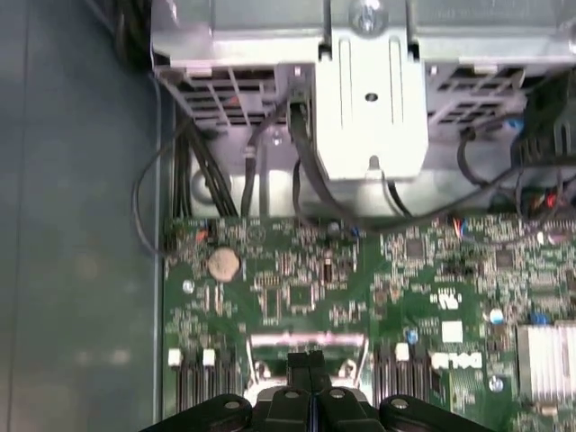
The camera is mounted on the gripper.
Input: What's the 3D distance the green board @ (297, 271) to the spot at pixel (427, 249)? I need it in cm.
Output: 8.6
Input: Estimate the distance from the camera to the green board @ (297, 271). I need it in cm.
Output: 23.0
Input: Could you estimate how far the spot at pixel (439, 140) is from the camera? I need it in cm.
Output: 25.0
